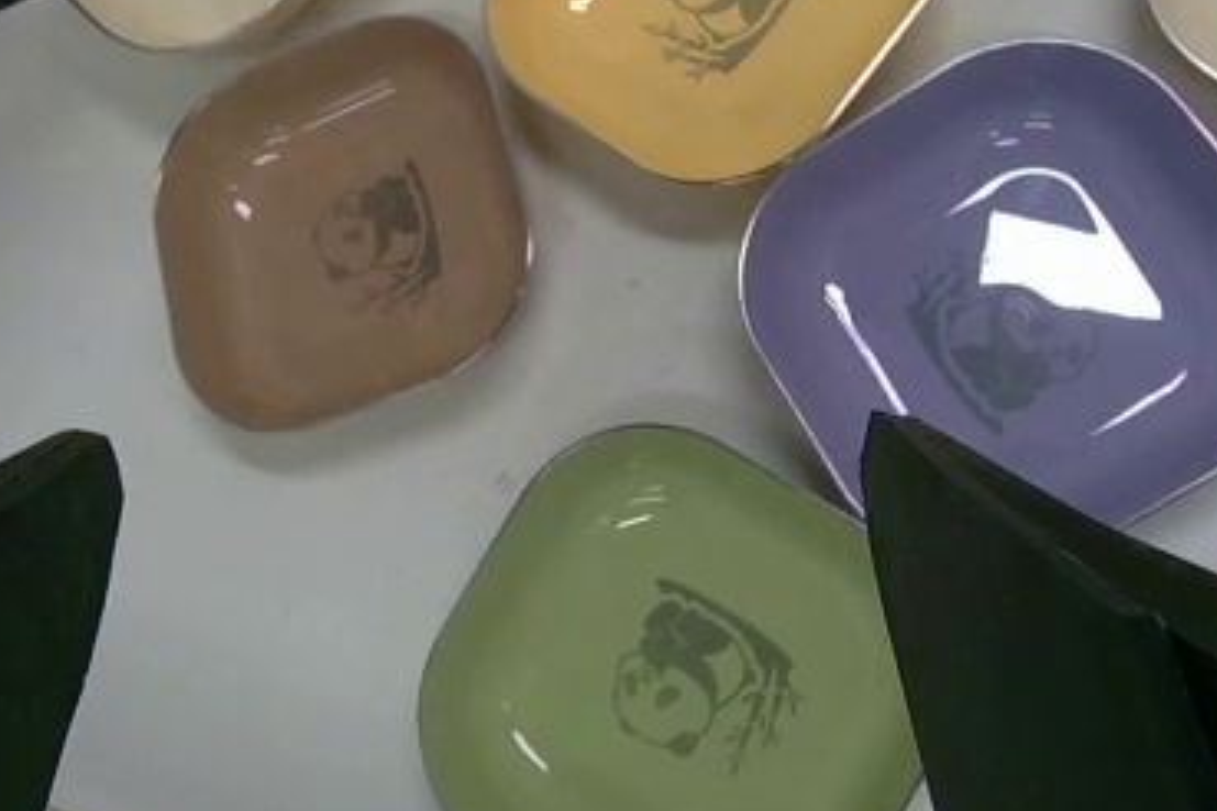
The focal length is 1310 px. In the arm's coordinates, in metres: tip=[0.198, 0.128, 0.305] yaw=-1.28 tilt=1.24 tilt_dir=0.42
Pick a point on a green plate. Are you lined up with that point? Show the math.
Green plate: pixel (664, 720)
Where the gripper would land, going straight down: (840, 629)
Error right in the image ≈ -0.057 m
Error up in the image ≈ -0.026 m
Image right, in the arm's axes = (cos(yaw), sin(yaw)) = (cos(-1.28), sin(-1.28)) = (0.287, -0.958)
Image up, in the arm's axes = (-sin(yaw), cos(yaw)) = (0.958, 0.287)
Move = error right * image right + error up * image up = -0.057 * (0.287, -0.958) + (-0.026) * (0.958, 0.287) = (-0.041, 0.047) m
Target = tip + move = (0.198, 0.128) + (-0.041, 0.047) = (0.157, 0.175) m
Length of the move = sqrt((-0.041)^2 + 0.047^2) = 0.062 m
Lined up (within 0.02 m)? 0.062 >= 0.02, so no
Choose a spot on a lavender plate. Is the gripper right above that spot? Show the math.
Lavender plate: pixel (1030, 265)
Where the gripper would land, going straight down: (840, 629)
Error right in the image ≈ 0.068 m
Error up in the image ≈ 0.107 m
Image right, in the arm's axes = (cos(yaw), sin(yaw)) = (cos(-1.28), sin(-1.28)) = (0.287, -0.958)
Image up, in the arm's axes = (-sin(yaw), cos(yaw)) = (0.958, 0.287)
Move = error right * image right + error up * image up = 0.068 * (0.287, -0.958) + 0.107 * (0.958, 0.287) = (0.122, -0.034) m
Target = tip + move = (0.198, 0.128) + (0.122, -0.034) = (0.320, 0.094) m
Length of the move = sqrt(0.122^2 + (-0.034)^2) = 0.127 m
Lined up (within 0.02 m)? 0.127 >= 0.02, so no
